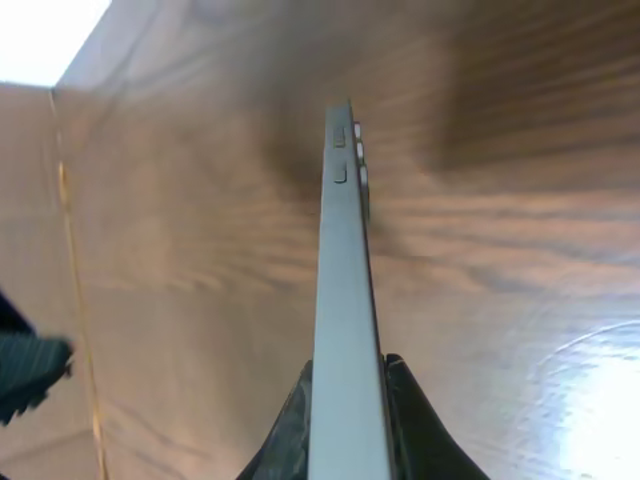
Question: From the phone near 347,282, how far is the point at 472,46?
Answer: about 16.4 centimetres

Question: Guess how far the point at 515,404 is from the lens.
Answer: about 20.3 centimetres

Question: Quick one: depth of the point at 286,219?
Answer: about 32.1 centimetres

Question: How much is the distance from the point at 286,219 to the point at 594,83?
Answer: about 21.1 centimetres

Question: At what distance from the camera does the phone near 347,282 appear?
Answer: about 8.8 centimetres

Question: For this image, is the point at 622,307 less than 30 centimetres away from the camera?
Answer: yes

